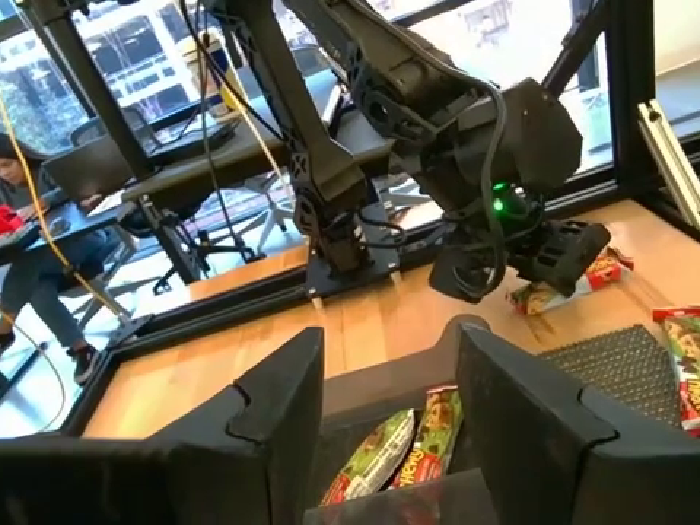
Q: Tell me how far into the scene the seated person at column 44, row 283 sits, measured from the camera. Use centimetres.
A: 238.7 cm
Q: Tell me how far into the scene pixel column 150, row 47 sits, measured from the camera. Use centimetres.
A: 305.6 cm
Q: Tell me how far into the scene pixel column 492, row 261 sits, measured from the camera. Use centimetres.
A: 43.1 cm
